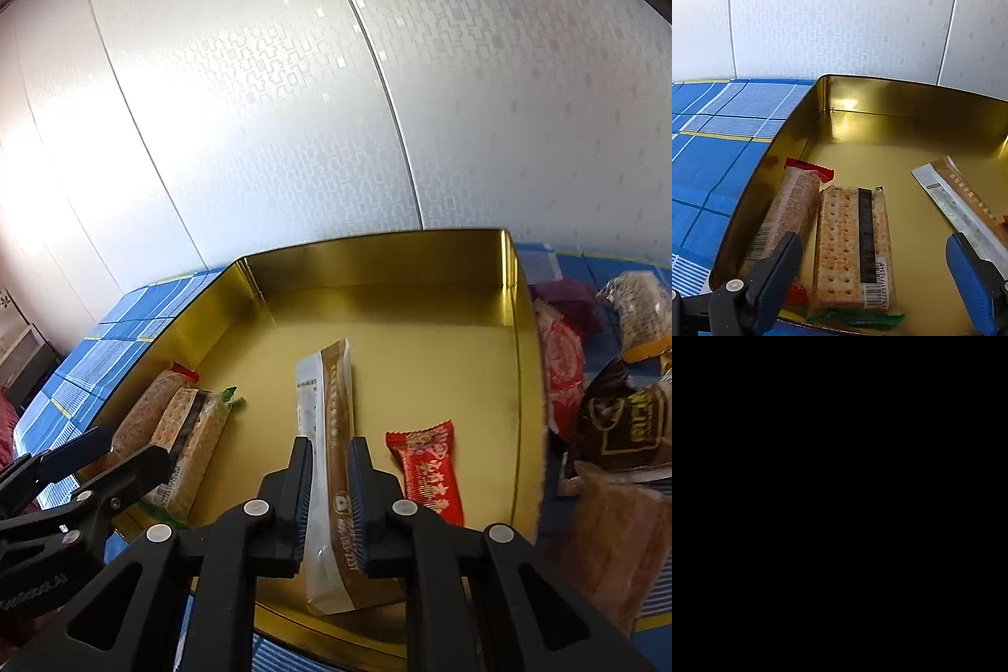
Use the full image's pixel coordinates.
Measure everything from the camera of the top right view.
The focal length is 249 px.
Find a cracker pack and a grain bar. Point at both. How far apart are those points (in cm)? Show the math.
Cracker pack: pixel (852, 242), depth: about 15.4 cm
Grain bar: pixel (790, 206), depth: about 15.6 cm
Difference across the image: about 4.7 cm
Depth difference = 15.6 - 15.4 = 0.2 cm
Straight-line distance = sqrt(difference across the image^2 + depth difference^2) = sqrt(4.7^2 + 0.2^2) = 4.7 cm
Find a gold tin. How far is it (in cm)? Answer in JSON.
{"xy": [846, 103], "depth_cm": 31.5}
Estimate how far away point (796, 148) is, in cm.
23.3
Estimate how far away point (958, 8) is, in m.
0.322
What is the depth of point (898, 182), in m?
0.234
